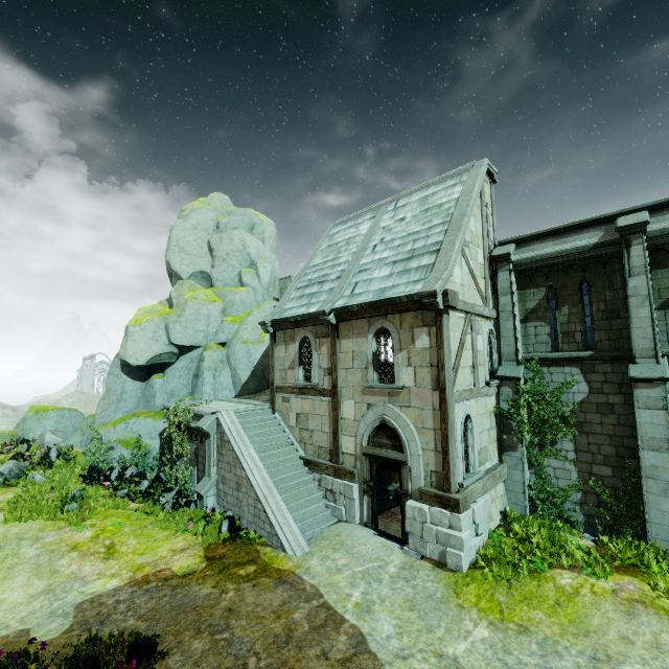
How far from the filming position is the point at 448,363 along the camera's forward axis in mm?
9695

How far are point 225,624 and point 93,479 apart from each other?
11865 mm

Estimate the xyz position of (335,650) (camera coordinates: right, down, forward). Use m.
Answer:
(0.01, 6.20, 6.56)

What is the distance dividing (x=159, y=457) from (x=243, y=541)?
10752 millimetres

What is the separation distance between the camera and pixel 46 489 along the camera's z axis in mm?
12703

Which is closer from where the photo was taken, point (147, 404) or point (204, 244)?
point (147, 404)

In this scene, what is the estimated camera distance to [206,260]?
23.8 meters

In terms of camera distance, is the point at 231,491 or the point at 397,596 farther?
the point at 231,491

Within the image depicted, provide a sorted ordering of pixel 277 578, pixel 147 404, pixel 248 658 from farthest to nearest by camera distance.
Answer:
pixel 147 404 > pixel 277 578 > pixel 248 658

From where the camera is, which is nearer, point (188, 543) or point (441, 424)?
point (441, 424)

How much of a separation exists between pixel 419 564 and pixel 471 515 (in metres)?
1.97

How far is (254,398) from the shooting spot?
703 inches

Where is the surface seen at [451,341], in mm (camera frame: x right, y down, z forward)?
(3525, 206, 10117)

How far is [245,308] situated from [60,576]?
15.7 metres

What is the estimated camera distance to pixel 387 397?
11.0 meters

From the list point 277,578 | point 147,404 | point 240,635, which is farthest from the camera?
point 147,404

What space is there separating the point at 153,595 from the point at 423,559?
7104 mm

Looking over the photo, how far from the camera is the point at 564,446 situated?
11188mm

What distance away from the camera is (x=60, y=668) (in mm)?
6199

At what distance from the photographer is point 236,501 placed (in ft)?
39.4

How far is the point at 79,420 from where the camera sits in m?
21.8

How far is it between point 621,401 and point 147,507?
1677 cm

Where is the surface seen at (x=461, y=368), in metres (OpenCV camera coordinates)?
(3.98, 1.07, 10.49)
